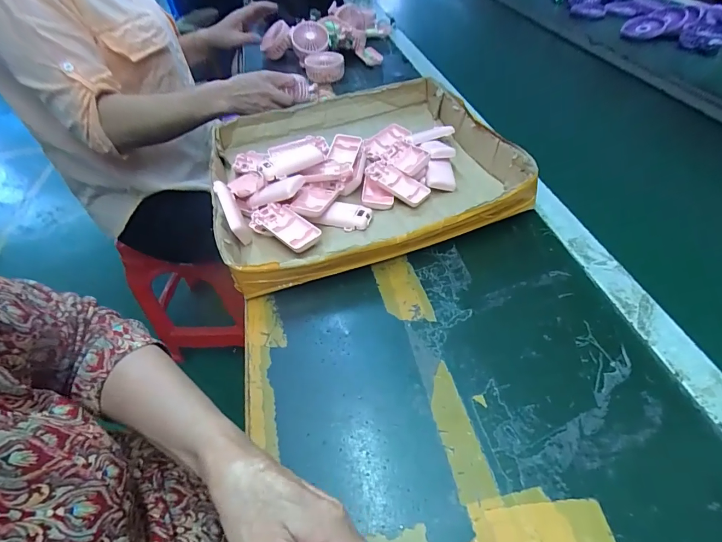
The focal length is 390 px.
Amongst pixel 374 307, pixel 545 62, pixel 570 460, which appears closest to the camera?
pixel 570 460

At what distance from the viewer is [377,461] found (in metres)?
0.329

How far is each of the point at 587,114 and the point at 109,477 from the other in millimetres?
1375

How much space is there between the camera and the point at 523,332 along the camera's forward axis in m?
0.405

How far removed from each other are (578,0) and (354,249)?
133.7 centimetres

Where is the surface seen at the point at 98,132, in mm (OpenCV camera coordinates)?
(-431, -227, 632)

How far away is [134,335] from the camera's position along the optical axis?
1.077 ft

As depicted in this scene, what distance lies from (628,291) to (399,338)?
0.258m

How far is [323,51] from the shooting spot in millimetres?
951

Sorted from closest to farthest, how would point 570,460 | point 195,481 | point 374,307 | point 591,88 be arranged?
point 570,460
point 195,481
point 374,307
point 591,88

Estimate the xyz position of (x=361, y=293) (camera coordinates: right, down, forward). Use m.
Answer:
(0.000, 0.027, 0.460)

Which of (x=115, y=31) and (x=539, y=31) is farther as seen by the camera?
(x=539, y=31)

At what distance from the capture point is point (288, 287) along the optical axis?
0.460 m

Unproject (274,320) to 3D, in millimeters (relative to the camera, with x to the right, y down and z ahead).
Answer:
(-98, 56, 436)

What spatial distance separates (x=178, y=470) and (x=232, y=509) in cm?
15.9

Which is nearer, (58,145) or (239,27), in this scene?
(58,145)

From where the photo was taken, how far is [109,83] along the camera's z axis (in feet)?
2.062

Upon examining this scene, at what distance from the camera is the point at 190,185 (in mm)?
847

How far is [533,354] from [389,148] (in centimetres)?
40.1

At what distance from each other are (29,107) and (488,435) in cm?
88.7

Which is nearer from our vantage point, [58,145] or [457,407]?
[457,407]

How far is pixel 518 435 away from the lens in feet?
1.102

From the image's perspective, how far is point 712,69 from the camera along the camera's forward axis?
36.73 inches
